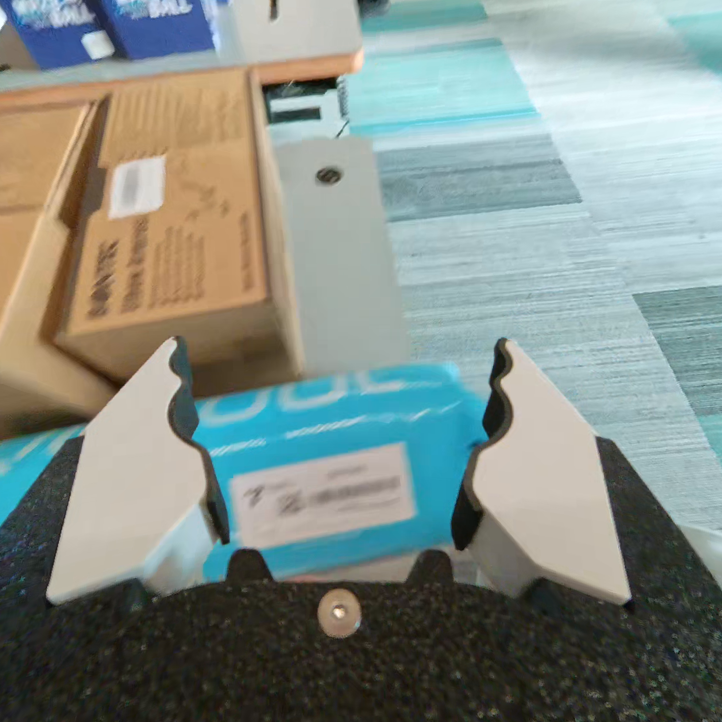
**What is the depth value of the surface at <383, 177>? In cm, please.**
162.6 cm.

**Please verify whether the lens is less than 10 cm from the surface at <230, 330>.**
No.

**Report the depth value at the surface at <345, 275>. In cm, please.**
40.1 cm.

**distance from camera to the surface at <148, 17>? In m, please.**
0.616 m.

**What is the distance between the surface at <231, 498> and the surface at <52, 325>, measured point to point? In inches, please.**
7.1 in.

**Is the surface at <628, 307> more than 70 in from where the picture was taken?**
No.

